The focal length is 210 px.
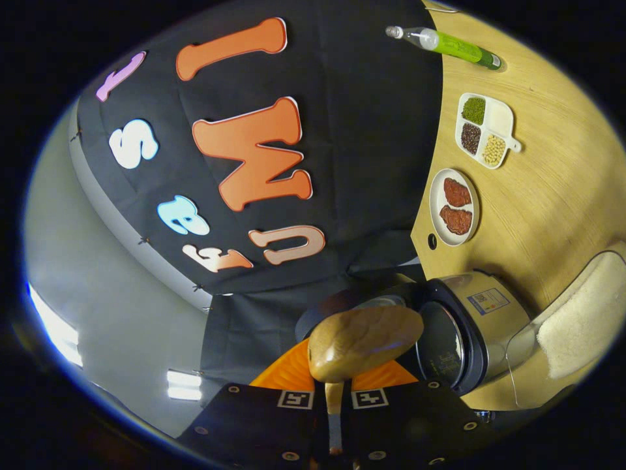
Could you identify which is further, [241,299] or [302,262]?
[241,299]

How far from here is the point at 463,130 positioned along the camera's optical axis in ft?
0.991

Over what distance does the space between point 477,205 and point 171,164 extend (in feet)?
2.858

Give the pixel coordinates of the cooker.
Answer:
[465,329]

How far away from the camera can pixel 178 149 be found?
50.8 cm

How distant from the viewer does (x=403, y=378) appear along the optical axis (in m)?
0.073

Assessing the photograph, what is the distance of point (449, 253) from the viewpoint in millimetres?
507

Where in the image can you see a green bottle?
(452, 44)

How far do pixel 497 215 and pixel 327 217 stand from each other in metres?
0.566

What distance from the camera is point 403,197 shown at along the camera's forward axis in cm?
68.4

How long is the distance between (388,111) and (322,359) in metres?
0.580

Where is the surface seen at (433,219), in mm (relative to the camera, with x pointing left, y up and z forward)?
(-342, 52, 525)

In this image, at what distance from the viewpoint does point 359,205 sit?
71.9cm

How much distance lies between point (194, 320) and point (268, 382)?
2.456 meters

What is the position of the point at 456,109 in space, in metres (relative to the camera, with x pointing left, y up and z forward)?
(-0.316, 0.330, 0.305)

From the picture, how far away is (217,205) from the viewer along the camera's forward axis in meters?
0.699

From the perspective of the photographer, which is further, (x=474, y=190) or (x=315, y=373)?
(x=474, y=190)

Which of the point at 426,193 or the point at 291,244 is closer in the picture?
the point at 426,193

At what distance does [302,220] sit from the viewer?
2.530 feet

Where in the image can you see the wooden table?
(563,189)
